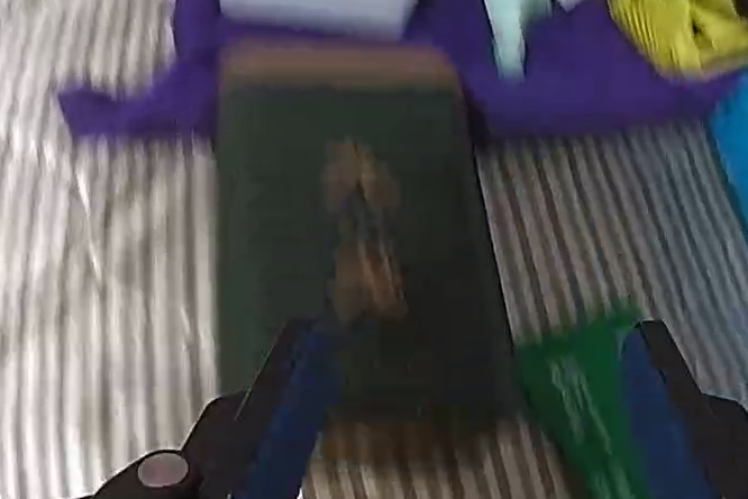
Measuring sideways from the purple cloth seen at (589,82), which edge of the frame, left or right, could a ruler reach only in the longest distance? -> left
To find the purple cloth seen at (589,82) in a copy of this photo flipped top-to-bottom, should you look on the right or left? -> right
